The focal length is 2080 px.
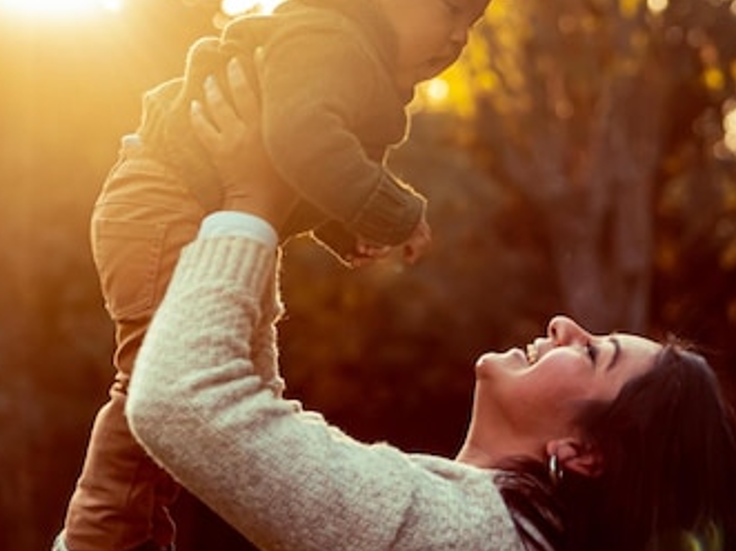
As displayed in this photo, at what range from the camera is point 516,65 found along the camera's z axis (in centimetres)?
1963

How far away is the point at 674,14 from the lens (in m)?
19.6

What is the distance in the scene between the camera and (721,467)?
9.68 feet

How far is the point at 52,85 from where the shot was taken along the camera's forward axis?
56.4 ft

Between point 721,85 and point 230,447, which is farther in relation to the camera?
point 721,85

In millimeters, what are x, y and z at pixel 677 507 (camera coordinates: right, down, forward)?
(432, 325, 2924)

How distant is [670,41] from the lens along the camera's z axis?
19734 mm

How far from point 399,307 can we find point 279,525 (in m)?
20.7

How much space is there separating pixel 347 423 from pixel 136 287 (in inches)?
873

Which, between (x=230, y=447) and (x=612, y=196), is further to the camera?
(x=612, y=196)

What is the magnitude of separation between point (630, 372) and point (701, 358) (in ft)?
0.38

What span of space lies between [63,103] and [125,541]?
1466 cm

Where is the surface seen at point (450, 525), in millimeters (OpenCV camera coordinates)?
(111, 337, 2812)

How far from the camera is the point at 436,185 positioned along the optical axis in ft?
76.8

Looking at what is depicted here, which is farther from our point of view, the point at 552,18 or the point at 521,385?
the point at 552,18

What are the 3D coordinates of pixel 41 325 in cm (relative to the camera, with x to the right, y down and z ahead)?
(-312, 48, 1981)

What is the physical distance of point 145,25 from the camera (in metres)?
10.8

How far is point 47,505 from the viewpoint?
2037 cm

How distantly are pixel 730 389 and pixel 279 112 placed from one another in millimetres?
901

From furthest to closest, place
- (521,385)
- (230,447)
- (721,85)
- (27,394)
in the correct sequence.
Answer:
(721,85), (27,394), (521,385), (230,447)

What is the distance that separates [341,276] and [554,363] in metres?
20.2

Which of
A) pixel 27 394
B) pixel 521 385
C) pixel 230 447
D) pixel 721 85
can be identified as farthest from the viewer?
pixel 721 85

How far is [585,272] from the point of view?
19.9m
